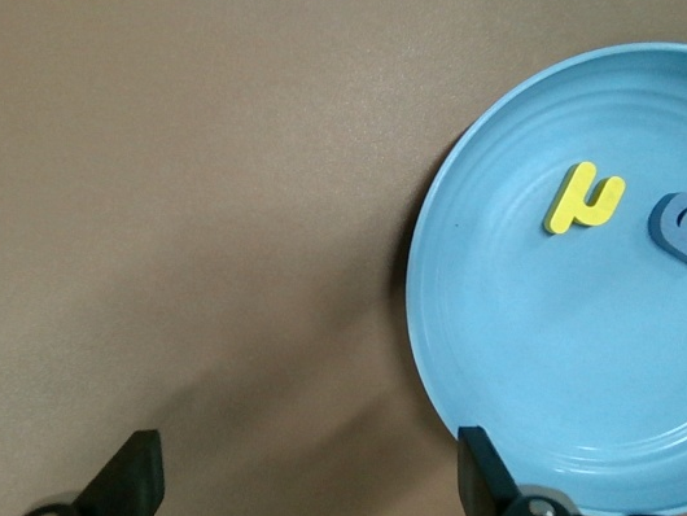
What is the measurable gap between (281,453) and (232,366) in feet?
0.152

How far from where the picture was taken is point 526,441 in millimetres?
222

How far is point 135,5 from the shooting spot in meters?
0.209

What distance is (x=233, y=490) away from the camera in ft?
0.757

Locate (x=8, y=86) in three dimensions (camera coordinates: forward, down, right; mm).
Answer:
(210, -73, -143)

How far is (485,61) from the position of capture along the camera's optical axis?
8.54 inches

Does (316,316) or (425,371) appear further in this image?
(316,316)

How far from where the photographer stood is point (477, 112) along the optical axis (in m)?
0.219

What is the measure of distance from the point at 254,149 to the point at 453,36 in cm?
9.9

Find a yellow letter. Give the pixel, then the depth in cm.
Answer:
(580, 193), 21.2 cm

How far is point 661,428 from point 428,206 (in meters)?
0.152

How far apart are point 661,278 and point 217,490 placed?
224mm

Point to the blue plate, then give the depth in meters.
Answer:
(548, 354), 0.225 meters

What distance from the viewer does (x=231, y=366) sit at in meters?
0.225

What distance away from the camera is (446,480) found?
234 mm

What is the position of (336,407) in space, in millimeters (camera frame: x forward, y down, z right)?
(229, 68, -3)

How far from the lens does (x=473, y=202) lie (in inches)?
8.47

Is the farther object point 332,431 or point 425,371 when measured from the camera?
point 332,431
